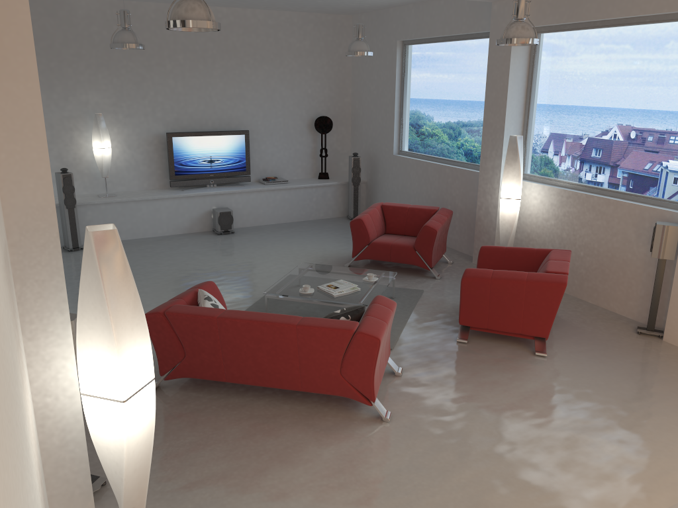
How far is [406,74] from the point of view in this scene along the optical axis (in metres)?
9.43

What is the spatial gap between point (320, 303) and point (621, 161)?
138 inches

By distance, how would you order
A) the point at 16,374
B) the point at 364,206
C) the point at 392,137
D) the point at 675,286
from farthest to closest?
the point at 364,206 → the point at 392,137 → the point at 675,286 → the point at 16,374

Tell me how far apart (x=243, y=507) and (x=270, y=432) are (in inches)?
30.1

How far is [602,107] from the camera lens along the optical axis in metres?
6.30

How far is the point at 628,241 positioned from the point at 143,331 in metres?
5.22

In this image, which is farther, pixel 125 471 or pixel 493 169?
pixel 493 169

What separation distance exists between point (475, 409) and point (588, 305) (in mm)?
2800

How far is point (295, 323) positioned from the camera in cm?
412

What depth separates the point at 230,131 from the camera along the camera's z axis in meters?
9.73

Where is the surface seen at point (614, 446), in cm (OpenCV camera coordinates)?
(186, 131, 398)

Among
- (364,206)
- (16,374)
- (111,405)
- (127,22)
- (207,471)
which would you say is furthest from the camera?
(364,206)

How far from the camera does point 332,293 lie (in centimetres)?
590

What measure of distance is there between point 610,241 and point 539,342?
5.55 ft

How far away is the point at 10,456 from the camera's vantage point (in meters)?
1.44

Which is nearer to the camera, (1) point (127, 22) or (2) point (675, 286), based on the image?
(2) point (675, 286)

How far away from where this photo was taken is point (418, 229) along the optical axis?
7894 mm

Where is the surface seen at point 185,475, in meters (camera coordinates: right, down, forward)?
(-0.96, 1.38, 3.66)

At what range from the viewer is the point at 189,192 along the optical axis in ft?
30.8

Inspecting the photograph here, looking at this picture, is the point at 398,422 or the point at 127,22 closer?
the point at 398,422

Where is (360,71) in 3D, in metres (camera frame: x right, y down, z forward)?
(0.38, -3.25, 10.44)

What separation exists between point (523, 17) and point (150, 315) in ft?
13.6

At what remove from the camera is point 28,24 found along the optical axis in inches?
91.2
